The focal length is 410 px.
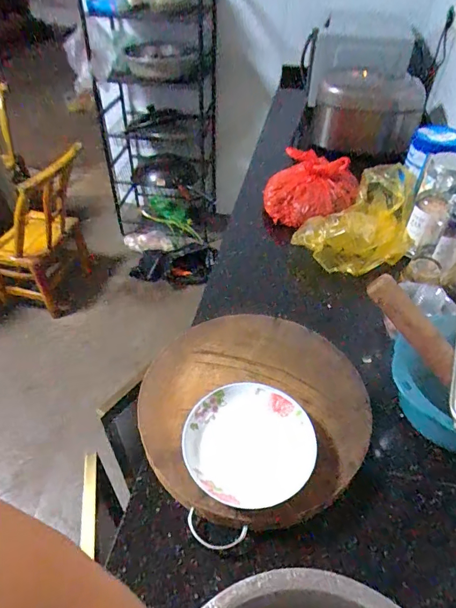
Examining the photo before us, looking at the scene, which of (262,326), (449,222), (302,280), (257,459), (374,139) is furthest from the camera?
(374,139)

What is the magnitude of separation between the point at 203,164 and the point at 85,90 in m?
0.67

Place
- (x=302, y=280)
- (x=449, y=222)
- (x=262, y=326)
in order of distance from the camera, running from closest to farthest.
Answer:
(x=262, y=326) < (x=449, y=222) < (x=302, y=280)

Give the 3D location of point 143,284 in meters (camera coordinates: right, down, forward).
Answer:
(-0.410, -0.095, 2.006)

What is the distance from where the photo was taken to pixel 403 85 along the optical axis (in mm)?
1217

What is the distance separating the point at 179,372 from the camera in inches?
27.96

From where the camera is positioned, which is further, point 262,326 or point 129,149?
point 129,149

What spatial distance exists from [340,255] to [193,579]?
65.2cm

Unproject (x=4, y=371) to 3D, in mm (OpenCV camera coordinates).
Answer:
(-925, 280, 1705)

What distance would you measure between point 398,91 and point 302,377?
100.6 centimetres

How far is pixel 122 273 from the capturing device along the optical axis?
2.06m

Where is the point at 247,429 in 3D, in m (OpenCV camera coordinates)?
(0.028, 0.177, 0.583)

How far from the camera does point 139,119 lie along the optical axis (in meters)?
1.91

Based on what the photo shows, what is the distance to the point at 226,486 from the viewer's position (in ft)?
1.74

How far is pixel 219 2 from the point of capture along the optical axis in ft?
4.82

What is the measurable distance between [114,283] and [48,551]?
1.73 meters

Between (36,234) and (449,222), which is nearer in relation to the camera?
(449,222)

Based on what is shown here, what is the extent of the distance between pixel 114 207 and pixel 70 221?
383 millimetres

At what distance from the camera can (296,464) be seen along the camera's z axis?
53.0 cm

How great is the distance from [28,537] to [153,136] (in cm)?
187.0

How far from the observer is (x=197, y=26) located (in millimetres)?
1474

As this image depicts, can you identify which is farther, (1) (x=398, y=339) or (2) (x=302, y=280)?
(2) (x=302, y=280)

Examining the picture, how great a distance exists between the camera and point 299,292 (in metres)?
0.97
